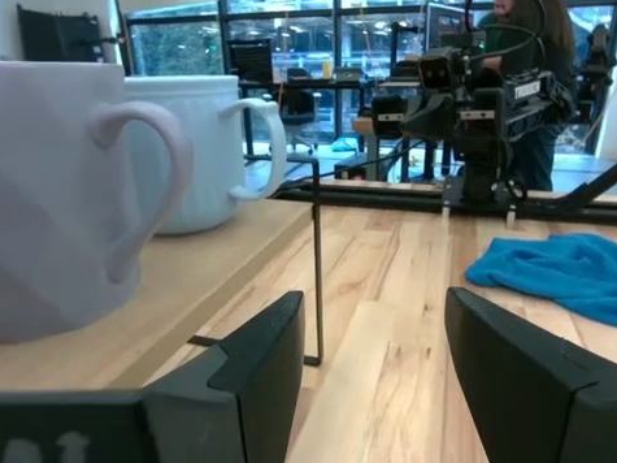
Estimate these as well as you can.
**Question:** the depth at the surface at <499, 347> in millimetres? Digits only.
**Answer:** 75

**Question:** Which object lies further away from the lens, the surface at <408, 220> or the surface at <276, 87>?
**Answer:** surface at <276, 87>

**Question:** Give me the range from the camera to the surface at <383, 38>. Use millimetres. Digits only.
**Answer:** 4054

